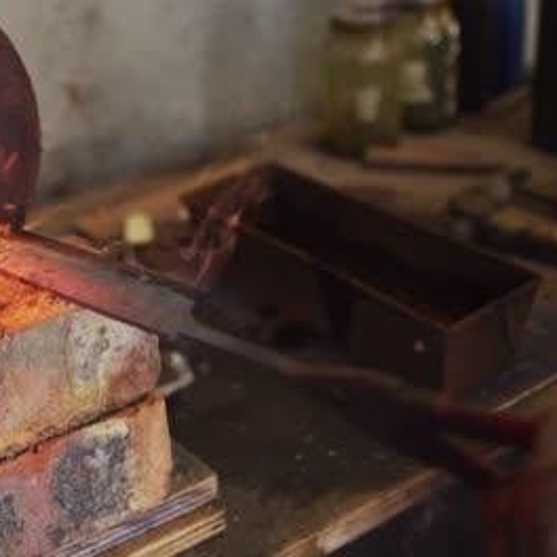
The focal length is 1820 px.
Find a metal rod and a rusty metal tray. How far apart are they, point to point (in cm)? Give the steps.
Metal rod: pixel (184, 328), depth ≈ 102.6 cm
Rusty metal tray: pixel (361, 283), depth ≈ 128.3 cm
Difference across the image ≈ 13.5 cm
Depth difference = 128.3 - 102.6 = 25.7 cm
Straight-line distance = √(difference across the image² + depth difference²) = √(13.5² + 25.7²) = 29.0 cm
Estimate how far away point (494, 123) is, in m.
1.74
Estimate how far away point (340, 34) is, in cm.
163.3
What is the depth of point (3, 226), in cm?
110.9
